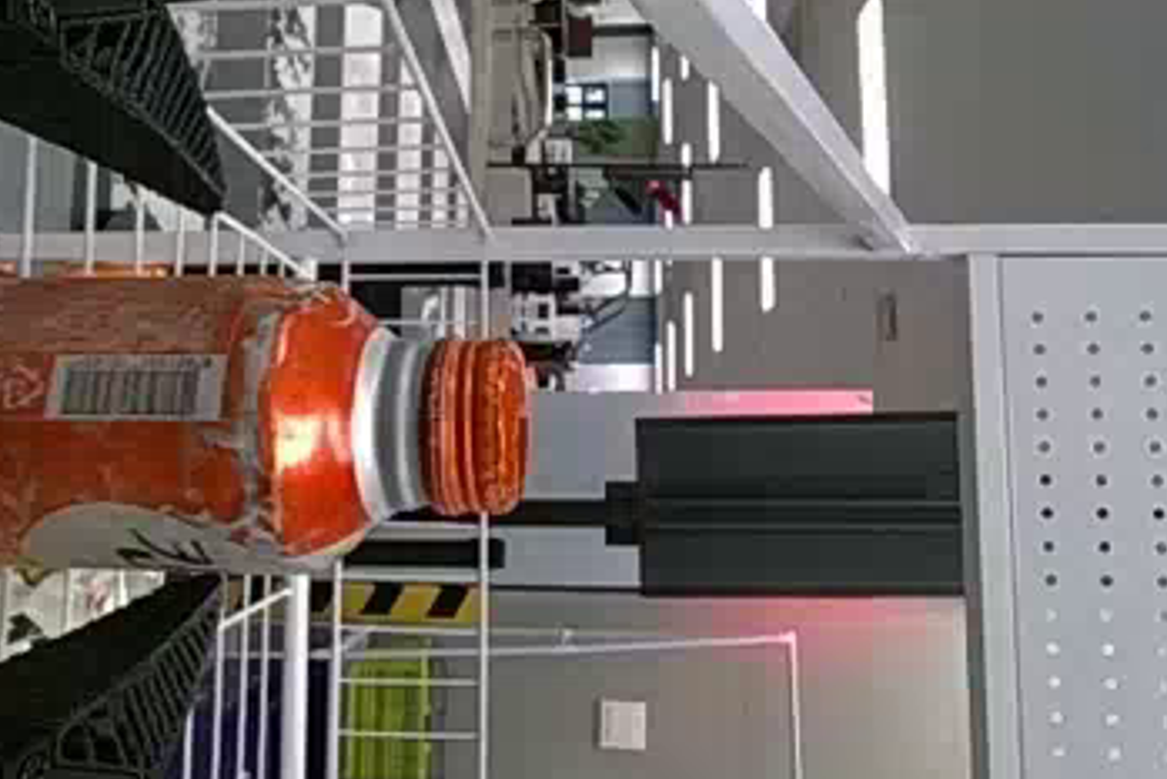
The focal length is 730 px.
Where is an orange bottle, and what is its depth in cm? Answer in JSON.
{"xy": [195, 422], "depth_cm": 12.9}
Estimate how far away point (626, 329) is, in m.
9.506
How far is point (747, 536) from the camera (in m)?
1.310
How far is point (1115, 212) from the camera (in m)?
2.282
